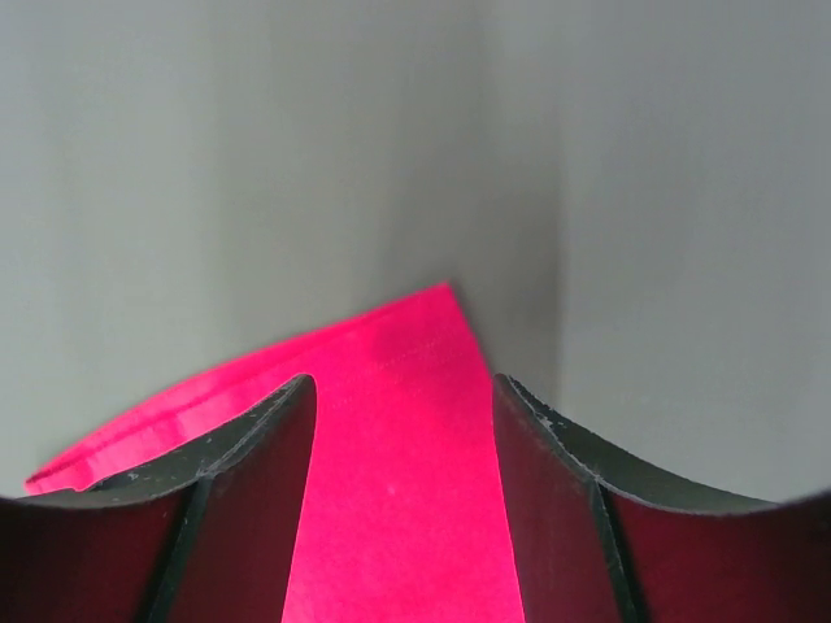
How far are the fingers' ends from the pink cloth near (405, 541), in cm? The gap from the gripper tips to the pink cloth near (405, 541) is around 7 cm.
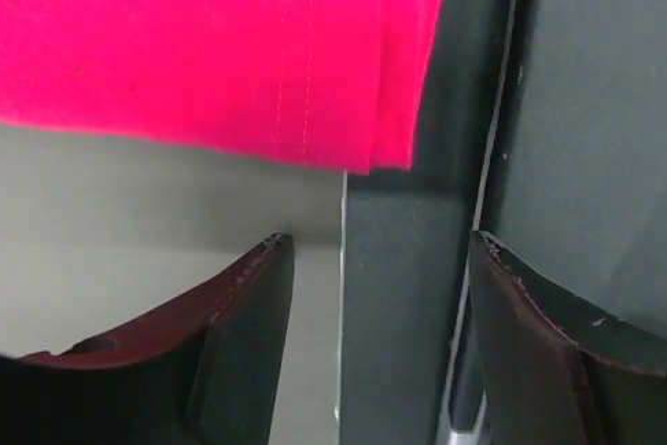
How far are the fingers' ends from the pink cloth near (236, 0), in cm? The gap from the gripper tips to the pink cloth near (236, 0) is around 7 cm.
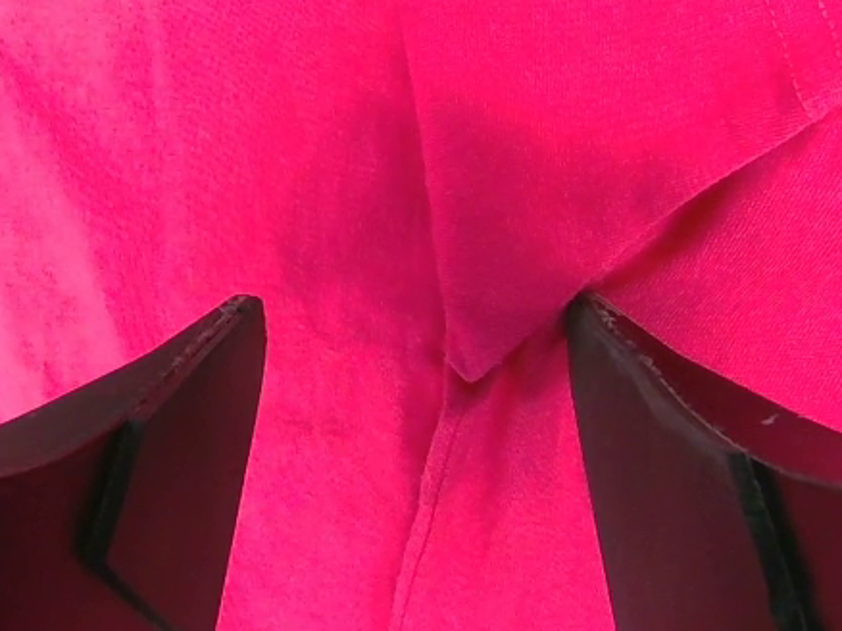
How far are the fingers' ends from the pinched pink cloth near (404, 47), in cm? The gap from the gripper tips to the pinched pink cloth near (404, 47) is around 5 cm.
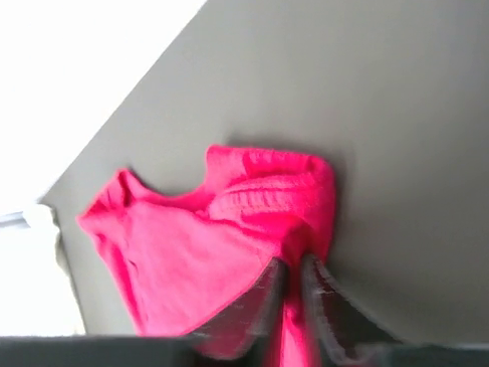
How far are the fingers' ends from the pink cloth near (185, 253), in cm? The gap from the gripper tips to the pink cloth near (185, 253) is around 11 cm.
